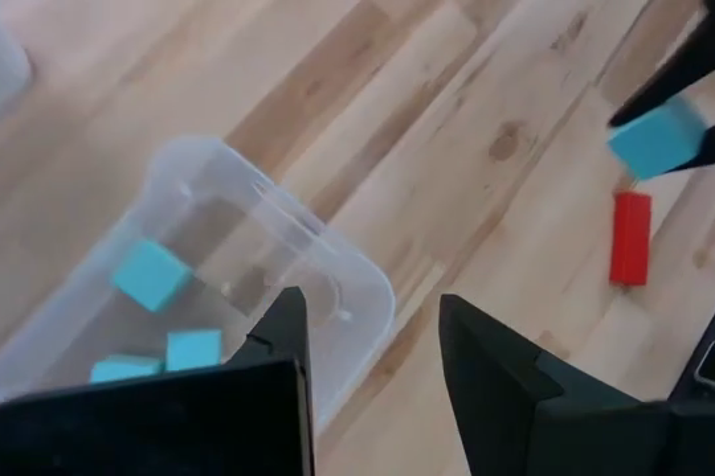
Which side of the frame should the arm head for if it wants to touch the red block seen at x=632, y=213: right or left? right
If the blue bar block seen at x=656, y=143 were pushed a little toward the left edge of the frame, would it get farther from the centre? no
